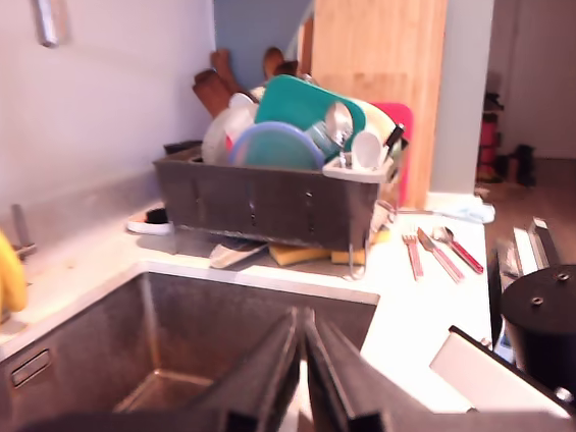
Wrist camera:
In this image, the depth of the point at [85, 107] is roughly 77.6 cm.
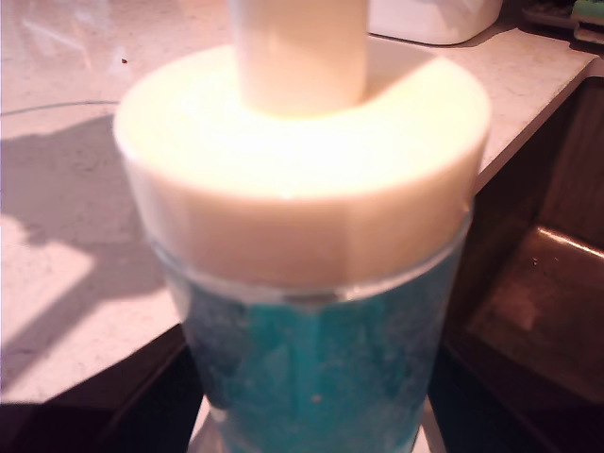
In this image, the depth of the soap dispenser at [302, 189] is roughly 5.5 cm.
